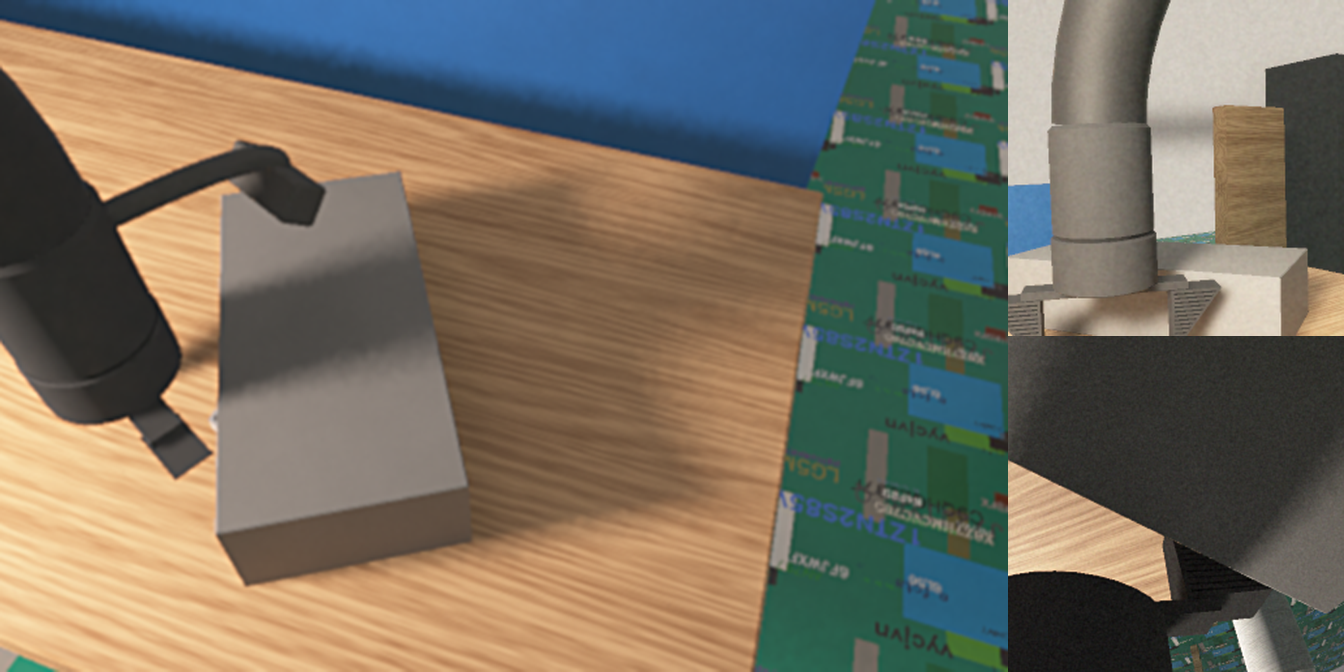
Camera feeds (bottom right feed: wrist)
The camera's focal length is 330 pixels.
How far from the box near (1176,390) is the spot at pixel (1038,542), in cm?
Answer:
The segment joining the spot at pixel (1038,542) and the box near (1176,390) has a length of 12.8 cm.
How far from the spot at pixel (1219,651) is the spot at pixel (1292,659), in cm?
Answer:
The segment joining the spot at pixel (1292,659) and the spot at pixel (1219,651) has a length of 203.3 cm.
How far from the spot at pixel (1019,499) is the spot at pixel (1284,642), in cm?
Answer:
The segment joining the spot at pixel (1284,642) and the spot at pixel (1019,499) has a length of 38.2 cm.
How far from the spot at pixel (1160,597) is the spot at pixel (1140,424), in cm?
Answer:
The segment joining the spot at pixel (1140,424) and the spot at pixel (1160,597) has a length of 16.6 cm.
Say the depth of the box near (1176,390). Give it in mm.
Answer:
Relative to the camera, the box near (1176,390) sits at a depth of 61 mm.
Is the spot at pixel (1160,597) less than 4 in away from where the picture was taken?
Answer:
nope
